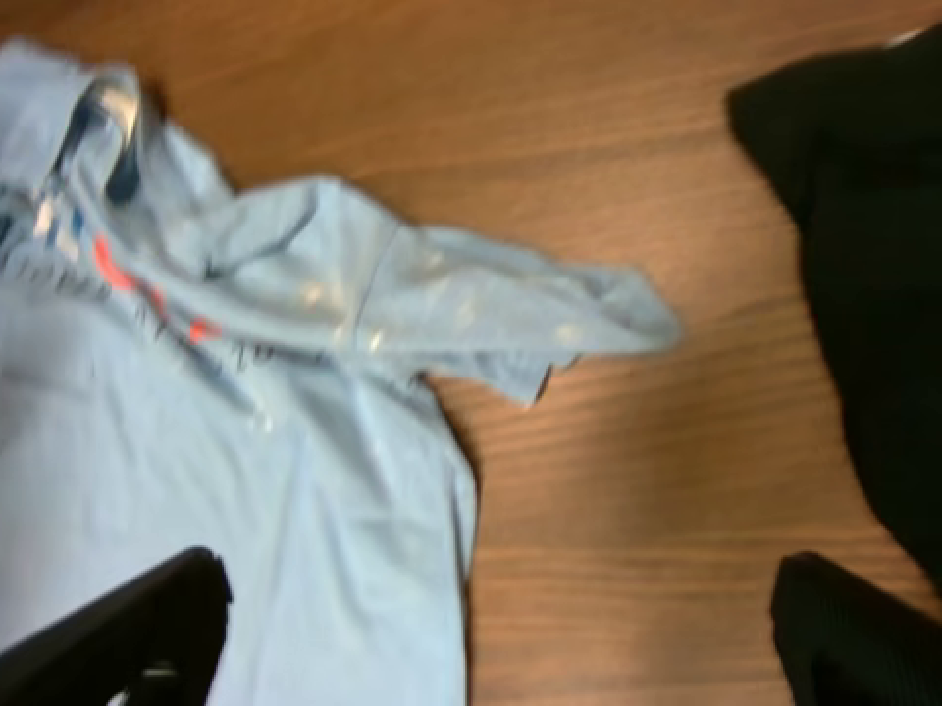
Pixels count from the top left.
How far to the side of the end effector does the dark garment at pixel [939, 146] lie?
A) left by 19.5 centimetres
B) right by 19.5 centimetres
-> B
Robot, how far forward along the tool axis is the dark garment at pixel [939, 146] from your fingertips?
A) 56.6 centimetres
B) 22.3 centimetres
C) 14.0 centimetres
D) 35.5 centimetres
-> B
